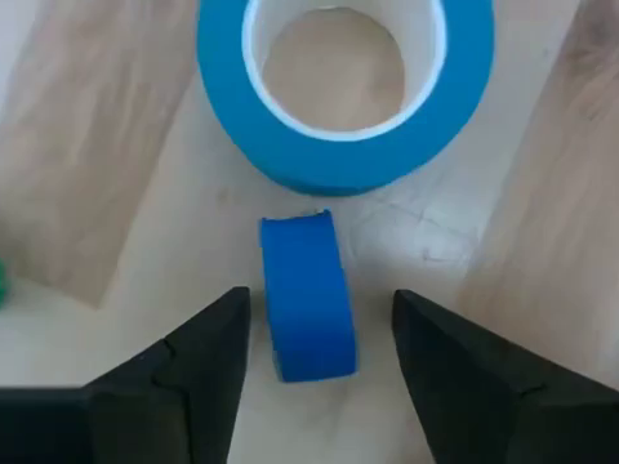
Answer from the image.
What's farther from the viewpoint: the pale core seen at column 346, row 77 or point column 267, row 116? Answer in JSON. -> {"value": "pale core seen at column 346, row 77"}
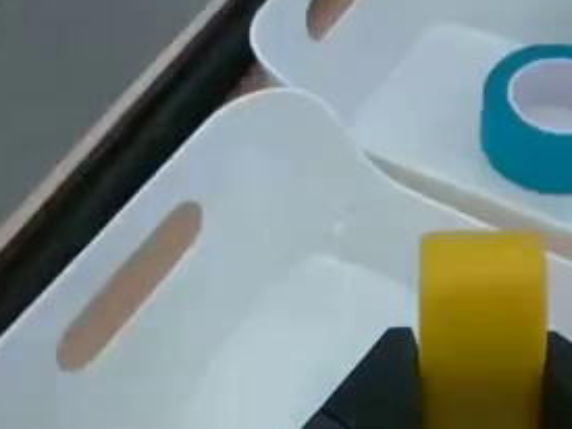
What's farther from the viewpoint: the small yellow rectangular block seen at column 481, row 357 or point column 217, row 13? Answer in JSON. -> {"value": "point column 217, row 13"}
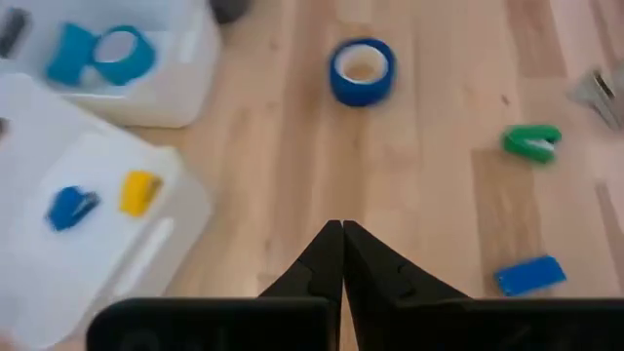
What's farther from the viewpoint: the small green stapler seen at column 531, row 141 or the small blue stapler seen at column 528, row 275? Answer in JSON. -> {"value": "small green stapler"}
